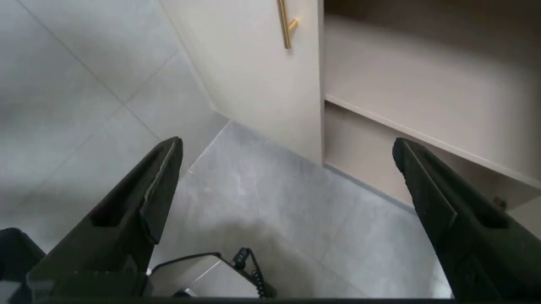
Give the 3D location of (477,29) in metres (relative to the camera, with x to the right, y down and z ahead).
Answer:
(0.399, -0.235, 0.526)

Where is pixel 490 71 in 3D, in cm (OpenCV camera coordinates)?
(40.3, -14.6, 49.9)

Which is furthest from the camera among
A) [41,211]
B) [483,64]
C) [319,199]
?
[319,199]

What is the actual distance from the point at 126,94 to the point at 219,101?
0.899 feet

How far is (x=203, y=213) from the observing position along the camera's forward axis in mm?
936

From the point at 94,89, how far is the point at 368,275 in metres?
0.859

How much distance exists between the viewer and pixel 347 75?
1.842 ft

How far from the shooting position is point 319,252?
2.727 feet

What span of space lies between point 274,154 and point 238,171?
13.9 centimetres

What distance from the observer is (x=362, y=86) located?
0.546 m

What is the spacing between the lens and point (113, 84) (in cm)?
65.9

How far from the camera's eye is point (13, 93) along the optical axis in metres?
0.527

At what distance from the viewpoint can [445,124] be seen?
1.583 feet

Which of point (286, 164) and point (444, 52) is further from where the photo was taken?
point (286, 164)

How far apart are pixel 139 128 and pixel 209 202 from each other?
0.335 m

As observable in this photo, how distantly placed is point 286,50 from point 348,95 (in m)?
0.156

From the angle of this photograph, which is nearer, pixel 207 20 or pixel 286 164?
pixel 207 20

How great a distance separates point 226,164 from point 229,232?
24.0 cm

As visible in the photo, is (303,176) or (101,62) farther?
(303,176)

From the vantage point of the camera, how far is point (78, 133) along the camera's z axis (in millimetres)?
649

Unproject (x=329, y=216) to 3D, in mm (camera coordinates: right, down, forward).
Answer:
(189, 206, 871)

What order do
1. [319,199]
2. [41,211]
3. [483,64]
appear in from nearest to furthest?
[483,64]
[41,211]
[319,199]

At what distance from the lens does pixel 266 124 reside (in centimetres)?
80.7
